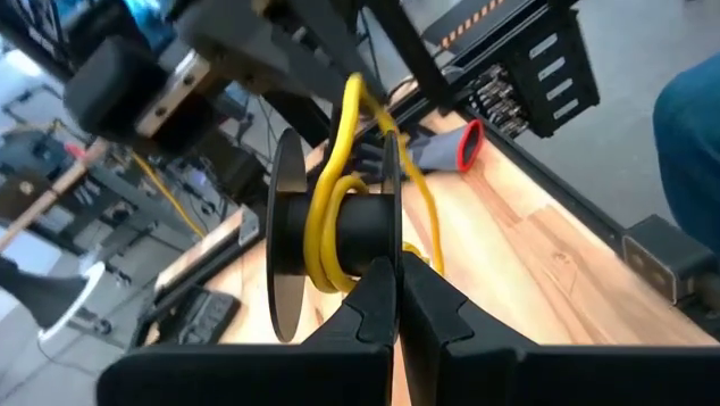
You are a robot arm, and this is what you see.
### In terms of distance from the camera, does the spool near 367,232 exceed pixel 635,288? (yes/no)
No

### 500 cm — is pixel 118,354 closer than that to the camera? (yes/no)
Yes

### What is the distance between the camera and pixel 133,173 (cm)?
275.9 cm

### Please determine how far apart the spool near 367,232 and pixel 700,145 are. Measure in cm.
54.3 cm

